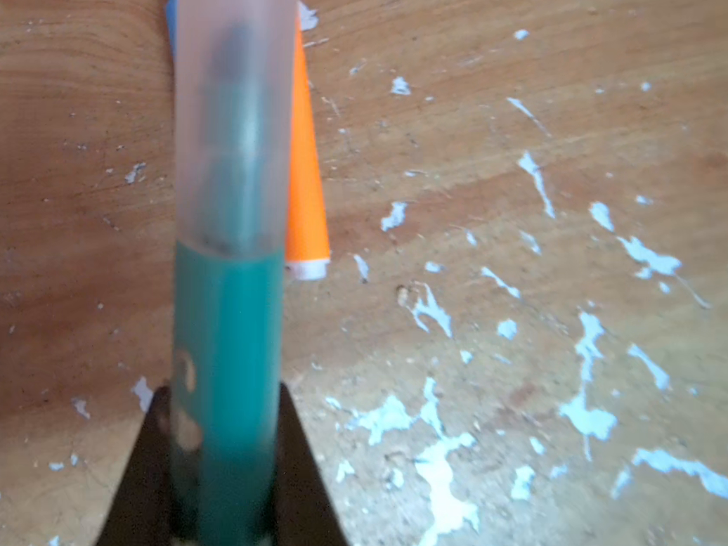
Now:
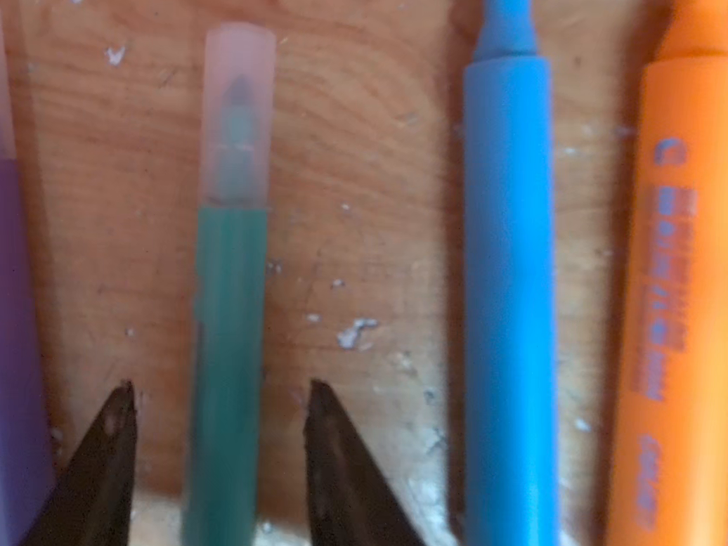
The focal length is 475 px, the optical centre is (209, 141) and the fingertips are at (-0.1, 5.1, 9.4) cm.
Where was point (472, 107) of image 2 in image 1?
[170, 27]
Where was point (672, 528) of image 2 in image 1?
[295, 215]
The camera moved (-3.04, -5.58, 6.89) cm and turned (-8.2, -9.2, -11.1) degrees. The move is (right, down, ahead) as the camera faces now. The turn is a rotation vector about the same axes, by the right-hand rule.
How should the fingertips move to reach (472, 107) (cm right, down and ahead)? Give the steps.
Same point in image 1: (170, 27)
Lens distortion: small
Corrected for the turn = (170, 27) rotated by (8.2, 9.2, 11.1) degrees = (277, -46)
Parallax in x = 277 − 472 = -195 px
Pixels from centre = 277 − 209 = 68 px
Depth = (focal length × move right − pixels from centre × move ahead) ÷ parallax = (475 × (-3.04) − 68 × 6.89) ÷ (-195) = (-1444 − 468.52) ÷ (-195) = -1912.52 ÷ (-195) = 9.8 cm
Right of the camera = (x − centre x) × depth ÷ focal length = (472 − 209) × 9.8 ÷ 475 = 5.4 cm
Down from the camera = (y − centre y) × depth ÷ focal length = (107 − 141) × 9.8 ÷ 475 = -0.7 cm
Offset = (right, down, depth) − fingertips = (5.4, -0.7, 9.8) − (-0.1, 5.1, 9.4) = (5.5, -5.8, 0.4) cm
Between the fingers? no
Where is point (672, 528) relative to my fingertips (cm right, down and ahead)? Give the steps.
Same point in image 1: (295, 215)
Lens distortion: small
Corrected for the turn = (295, 215) rotated by (8.2, 9.2, 11.1) degrees = (365, 171)
Parallax in y = 171 − 528 = -357 px
Pixels from centre = 171 − 141 = 30 px
Depth = (focal length × move down − pixels from centre × move ahead) ÷ parallax = (475 × (-5.58) − 30 × 6.89) ÷ (-357) = (-2650.5 − 206.7) ÷ (-357) = -2857.2 ÷ (-357) = 8.0 cm
Right of the camera ≈ 7.8 cm
Down from the camera ≈ 6.1 cm
Offset = (right, down, depth) − fingertips = (7.8, 6.1, 8.0) − (-0.1, 5.1, 9.4) = (7.9, 1.0, -1.4) cm
Between the fingers? no
